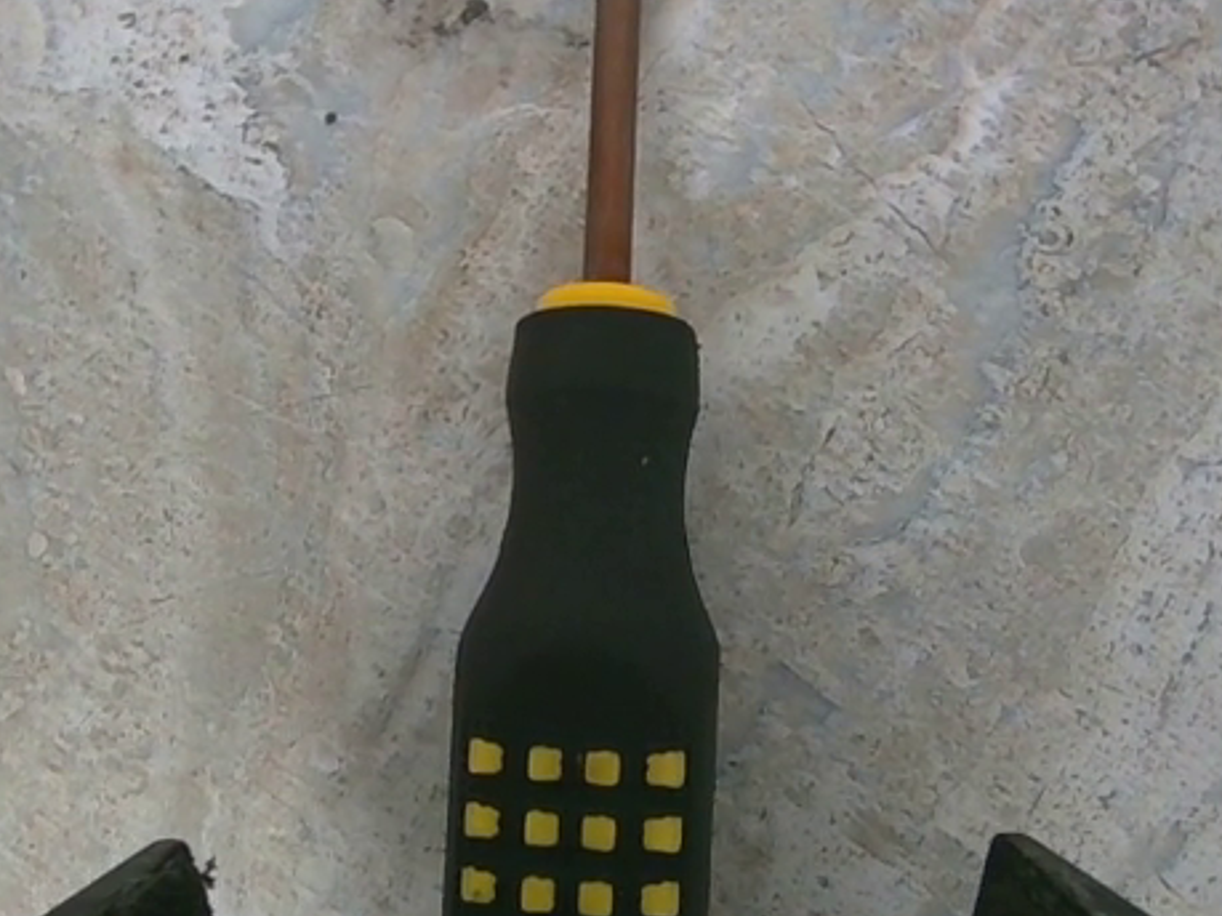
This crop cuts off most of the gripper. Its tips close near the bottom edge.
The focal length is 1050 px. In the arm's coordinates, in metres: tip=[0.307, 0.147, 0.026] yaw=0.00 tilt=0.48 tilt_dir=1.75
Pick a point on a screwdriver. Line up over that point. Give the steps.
Screwdriver: at (587, 754)
Where the gripper would land: (591, 896)
Error right in the picture: about 0.000 m
Error up in the picture: about 0.015 m
Picture right, in the arm's axes = (cos(yaw), sin(yaw)) = (cos(0.00), sin(0.00)) = (1.000, 0.000)
Picture up, in the arm's axes = (-sin(yaw), cos(yaw)) = (0.000, 1.000)
Move = error right * picture right + error up * picture up = 0.000 * (1.000, 0.000) + 0.015 * (0.000, 1.000) = (0.000, 0.015) m
Target = tip + move = (0.307, 0.147) + (0.000, 0.015) = (0.307, 0.162) m
Distance to move = sqrt(0.000^2 + 0.015^2) = 0.015 m
Lined up before moving (within 0.02 m)? 0.015 < 0.02, so yes
